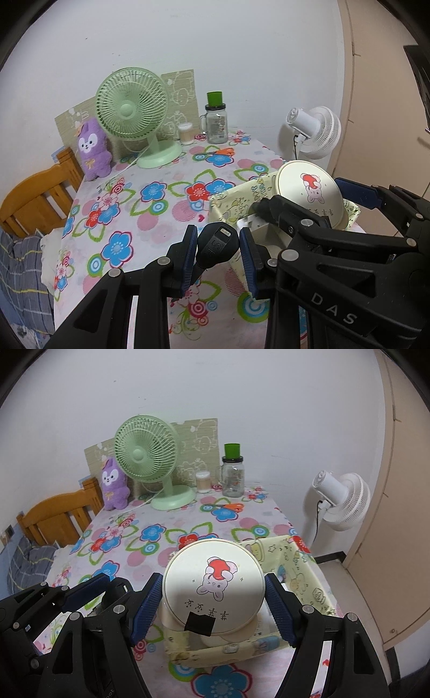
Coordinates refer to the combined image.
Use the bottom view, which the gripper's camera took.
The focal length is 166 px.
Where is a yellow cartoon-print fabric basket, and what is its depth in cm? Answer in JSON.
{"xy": [317, 585], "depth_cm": 17.4}
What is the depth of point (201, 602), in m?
0.103
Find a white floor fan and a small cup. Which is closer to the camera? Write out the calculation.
White floor fan: at (341, 498), depth ≈ 53.5 cm
Small cup: at (203, 481), depth ≈ 59.5 cm
Comparison: 53.5 < 59.5
Closer: white floor fan
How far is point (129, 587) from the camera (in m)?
0.130
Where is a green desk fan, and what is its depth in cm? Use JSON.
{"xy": [150, 462], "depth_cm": 40.1}
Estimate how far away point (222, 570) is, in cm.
11.5
